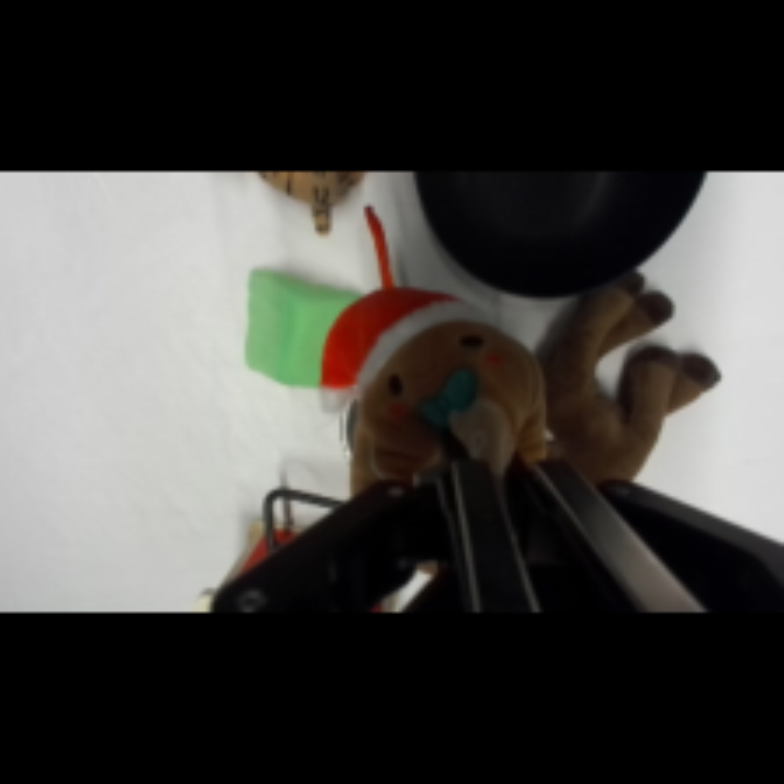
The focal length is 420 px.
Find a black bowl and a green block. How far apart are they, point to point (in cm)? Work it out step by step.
Black bowl: at (519, 232), depth ≈ 31.8 cm
Green block: at (292, 320), depth ≈ 31.1 cm
Difference in the image plane ≈ 18.2 cm
Depth difference = 31.8 - 31.1 = 0.7 cm
Total distance = √(difference in the image plane² + depth difference²) = √(18.2² + 0.7²) = 18.2 cm
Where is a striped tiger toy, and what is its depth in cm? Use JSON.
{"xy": [323, 190], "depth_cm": 29.5}
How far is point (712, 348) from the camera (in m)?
0.335
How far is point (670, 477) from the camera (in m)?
0.368
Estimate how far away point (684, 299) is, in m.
0.327
